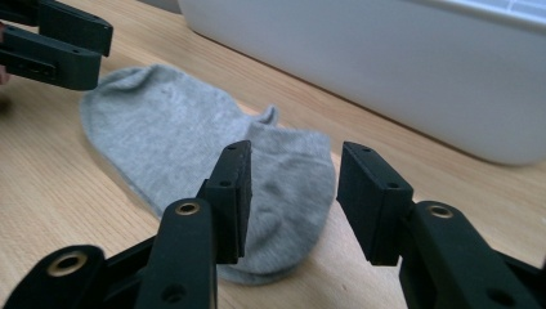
Question: Give me the range from the camera to the spot at pixel (x=432, y=159). No need to be exact.
Answer: Around 16 cm

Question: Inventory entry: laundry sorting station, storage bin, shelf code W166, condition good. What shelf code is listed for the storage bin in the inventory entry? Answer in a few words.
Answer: W166

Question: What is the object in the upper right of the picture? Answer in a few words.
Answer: A white plastic bin

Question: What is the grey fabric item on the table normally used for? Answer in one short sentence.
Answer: It is worn on the foot to keep it warm and comfortable.

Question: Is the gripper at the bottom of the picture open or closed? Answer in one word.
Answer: Open

Question: Who is nearer to the camera, the spot at pixel (x=168, y=40) or the spot at pixel (x=390, y=184)?
Answer: The spot at pixel (x=390, y=184)

Question: What's the depth to the sock at (x=187, y=129)? No need to be exact.
Answer: Around 17 cm

